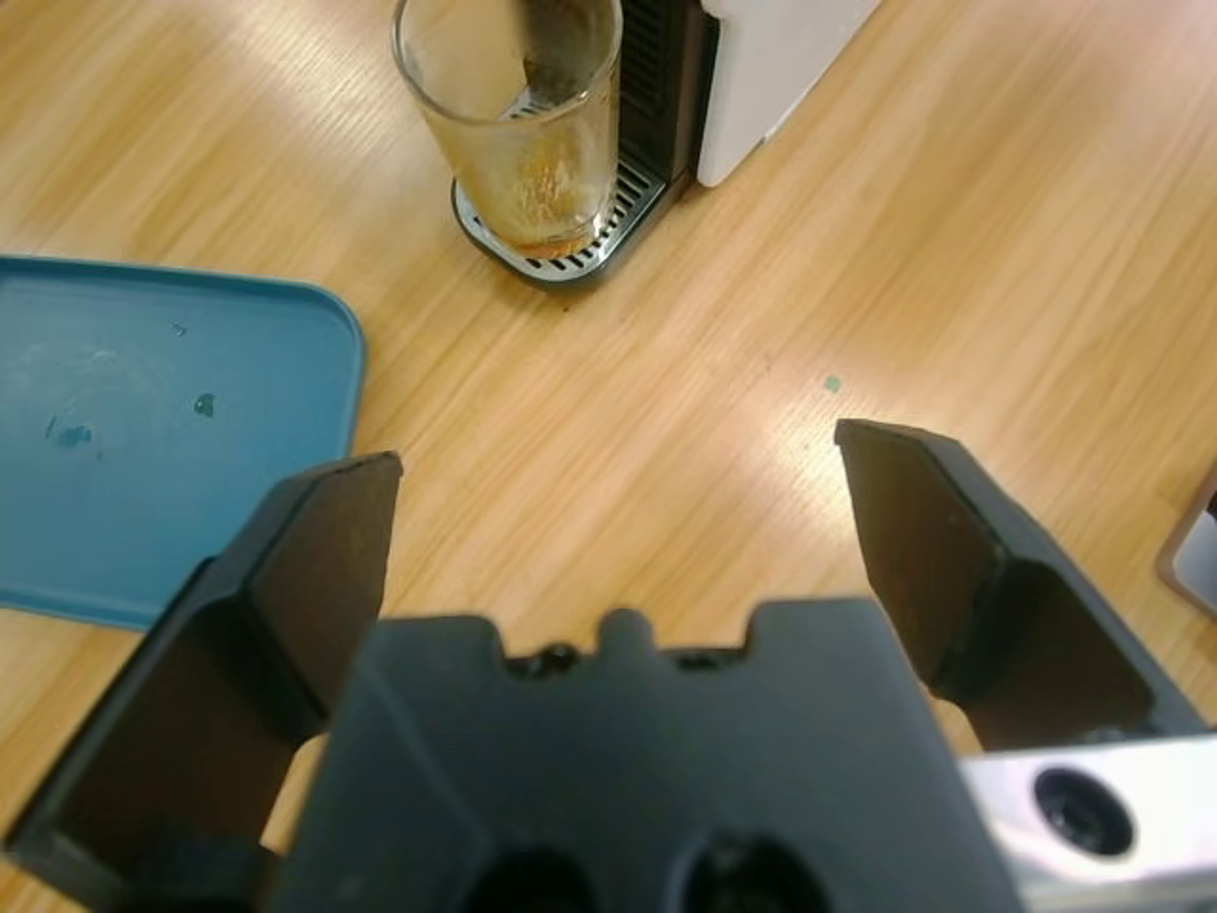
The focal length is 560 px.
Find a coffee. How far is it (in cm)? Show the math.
Location: (542, 191)
Opposite edges: (430, 130), (618, 130)
Span in the image = 618 - 430 = 188 px
True span ≈ 6.5 cm
Distance from the camera = focal length * true span / span in the image = 560 * 6.5 / 188 = 19.4 cm
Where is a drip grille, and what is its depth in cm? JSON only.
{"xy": [630, 196], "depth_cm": 25.7}
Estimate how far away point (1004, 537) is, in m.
0.076
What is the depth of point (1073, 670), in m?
0.068
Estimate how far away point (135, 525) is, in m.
0.267
